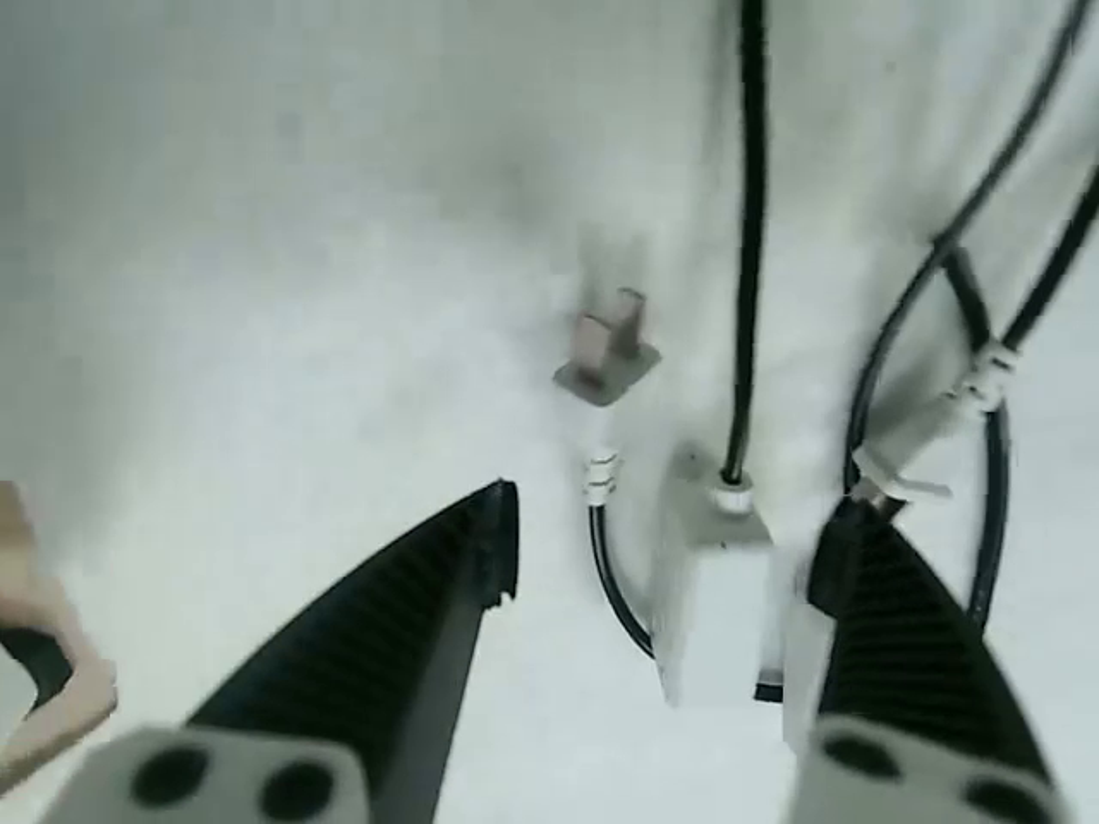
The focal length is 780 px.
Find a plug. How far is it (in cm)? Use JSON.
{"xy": [711, 574], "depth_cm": 16.7}
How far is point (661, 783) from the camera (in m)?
0.231
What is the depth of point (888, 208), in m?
0.168
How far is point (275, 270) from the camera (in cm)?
15.7
